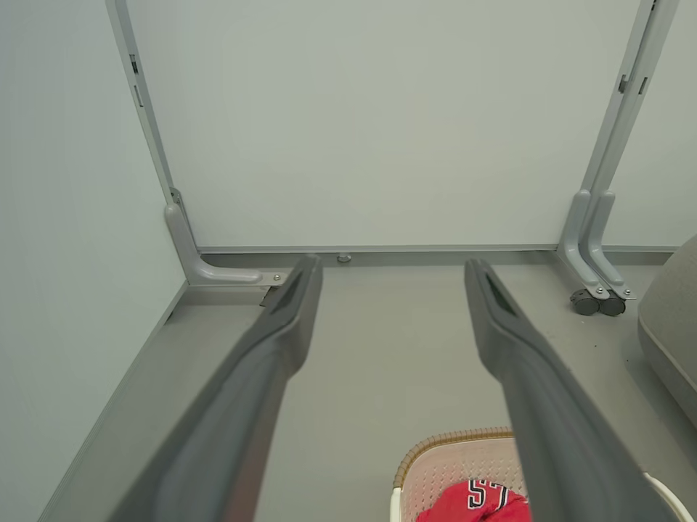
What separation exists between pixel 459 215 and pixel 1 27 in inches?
31.71

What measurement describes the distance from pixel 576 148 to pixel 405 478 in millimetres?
760

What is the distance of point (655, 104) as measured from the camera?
68.5 cm

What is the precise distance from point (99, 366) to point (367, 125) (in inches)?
24.19

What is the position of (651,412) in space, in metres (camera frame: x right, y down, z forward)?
(0.546, 0.275, 0.583)

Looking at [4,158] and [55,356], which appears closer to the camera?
[4,158]

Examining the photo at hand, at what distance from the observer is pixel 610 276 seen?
792 mm

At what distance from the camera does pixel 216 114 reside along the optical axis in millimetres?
719

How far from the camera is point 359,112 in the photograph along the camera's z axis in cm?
71.2

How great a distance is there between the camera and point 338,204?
83.3cm

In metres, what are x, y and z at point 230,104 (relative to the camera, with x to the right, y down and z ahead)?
(-0.229, -0.309, 0.707)

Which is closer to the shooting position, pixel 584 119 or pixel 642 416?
pixel 642 416

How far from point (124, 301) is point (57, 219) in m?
0.175

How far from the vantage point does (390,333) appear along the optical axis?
0.762m

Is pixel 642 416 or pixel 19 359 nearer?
pixel 19 359

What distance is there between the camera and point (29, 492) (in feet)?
1.356

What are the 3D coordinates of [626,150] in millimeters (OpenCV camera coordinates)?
(641, -256, 743)

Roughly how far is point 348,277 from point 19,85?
0.681 meters

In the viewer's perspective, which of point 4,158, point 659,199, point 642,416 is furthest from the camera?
point 659,199

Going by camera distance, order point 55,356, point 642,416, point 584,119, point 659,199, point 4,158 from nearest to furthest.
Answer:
point 4,158 < point 55,356 < point 642,416 < point 584,119 < point 659,199

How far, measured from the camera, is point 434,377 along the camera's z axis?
0.670m

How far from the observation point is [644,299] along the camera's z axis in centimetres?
60.9

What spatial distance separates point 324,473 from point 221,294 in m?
0.459
